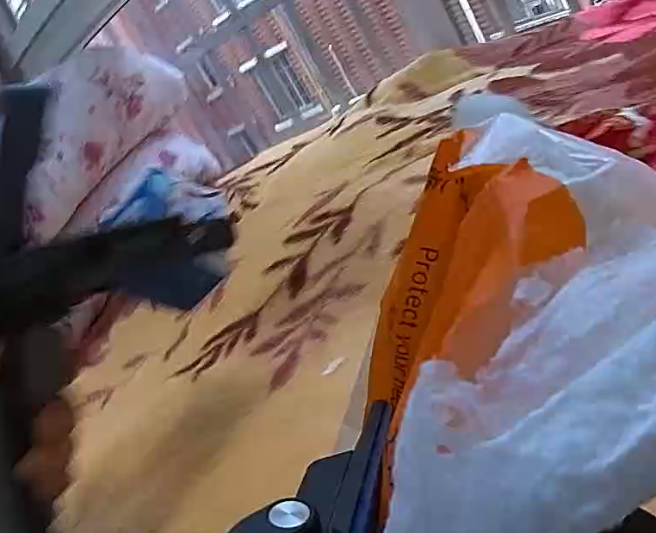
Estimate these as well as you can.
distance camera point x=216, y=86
About 1.023m
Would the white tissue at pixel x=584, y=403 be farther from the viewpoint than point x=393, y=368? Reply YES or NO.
NO
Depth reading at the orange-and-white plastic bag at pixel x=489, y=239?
About 0.084m
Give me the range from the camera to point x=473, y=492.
About 0.065m
